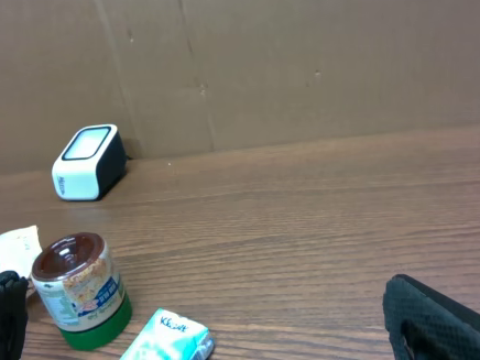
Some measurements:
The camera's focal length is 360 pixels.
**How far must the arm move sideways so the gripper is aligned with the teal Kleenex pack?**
left by 3.1 centimetres

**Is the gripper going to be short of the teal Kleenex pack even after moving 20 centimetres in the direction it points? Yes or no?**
no

